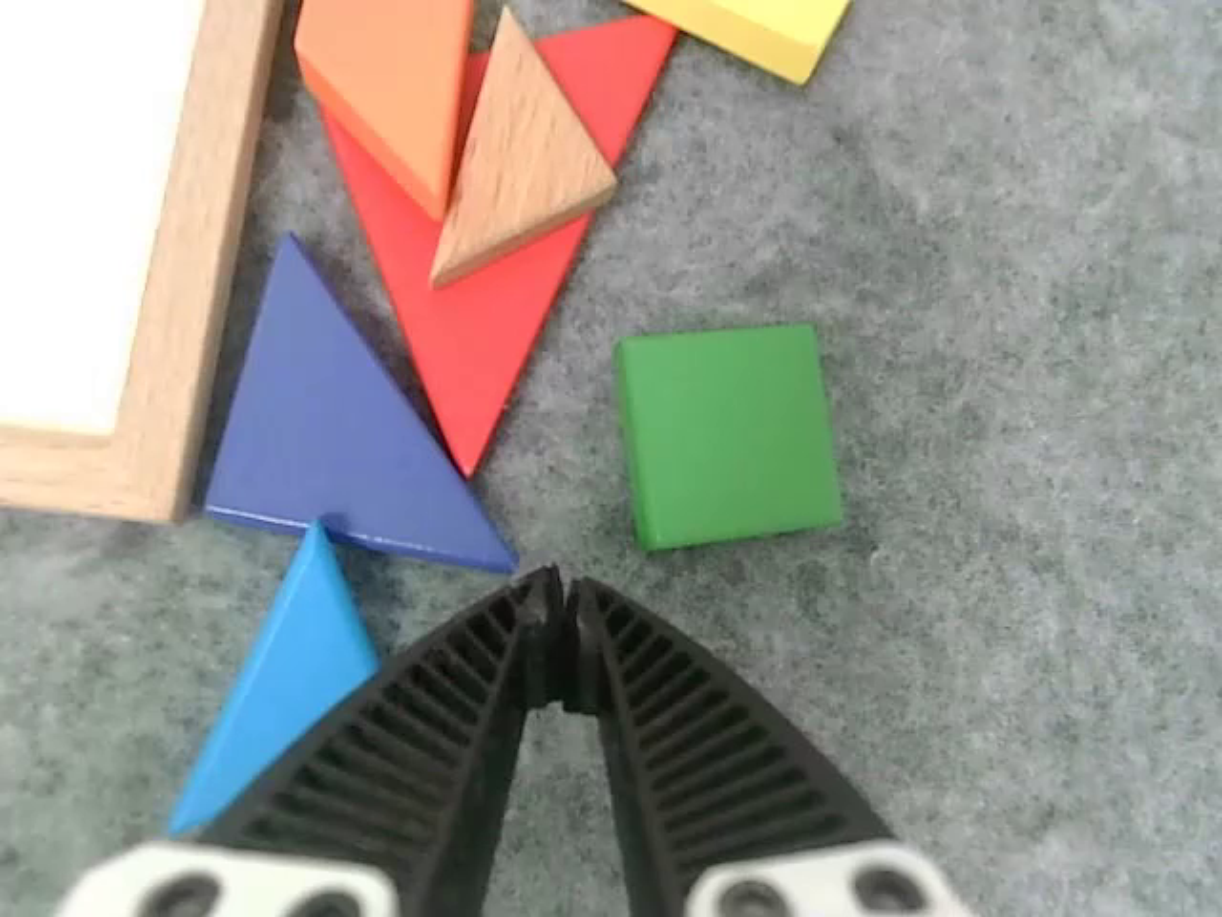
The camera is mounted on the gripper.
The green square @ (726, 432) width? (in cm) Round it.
around 3 centimeters
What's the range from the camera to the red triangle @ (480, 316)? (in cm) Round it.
around 14 centimeters
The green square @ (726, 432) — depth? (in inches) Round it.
around 5 inches
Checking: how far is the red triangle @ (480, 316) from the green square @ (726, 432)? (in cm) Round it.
around 4 centimeters
